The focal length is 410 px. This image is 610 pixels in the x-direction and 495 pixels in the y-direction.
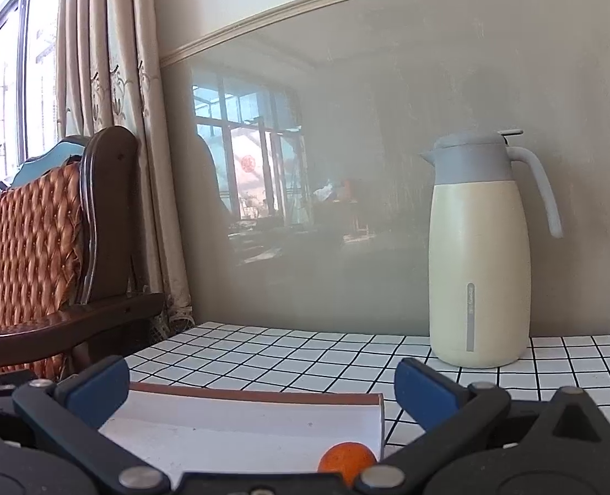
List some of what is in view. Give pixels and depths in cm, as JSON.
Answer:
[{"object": "small orange fruit", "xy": [341, 460], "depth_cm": 25.3}, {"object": "cream thermos jug", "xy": [480, 254], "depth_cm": 43.1}]

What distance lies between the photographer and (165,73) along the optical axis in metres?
0.79

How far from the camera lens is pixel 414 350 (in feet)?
1.74

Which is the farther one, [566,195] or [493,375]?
[566,195]

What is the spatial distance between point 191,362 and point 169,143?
467 millimetres

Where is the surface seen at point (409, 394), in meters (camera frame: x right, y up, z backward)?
(0.033, -0.045, -0.120)

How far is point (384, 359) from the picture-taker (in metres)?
0.51

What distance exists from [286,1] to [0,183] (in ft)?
3.38

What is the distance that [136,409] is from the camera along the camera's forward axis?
14.74 inches

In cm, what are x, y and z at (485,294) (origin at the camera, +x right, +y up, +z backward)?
(20.3, -5.1, -42.9)

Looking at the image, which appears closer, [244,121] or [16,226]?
[244,121]

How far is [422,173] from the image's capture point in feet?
1.92

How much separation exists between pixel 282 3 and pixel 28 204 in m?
0.70

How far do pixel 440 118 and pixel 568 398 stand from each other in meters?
0.55

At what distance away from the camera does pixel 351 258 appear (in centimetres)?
65.2

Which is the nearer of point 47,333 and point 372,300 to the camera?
point 47,333

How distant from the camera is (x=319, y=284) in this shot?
0.68 m

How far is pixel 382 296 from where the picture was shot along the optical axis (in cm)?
63.3
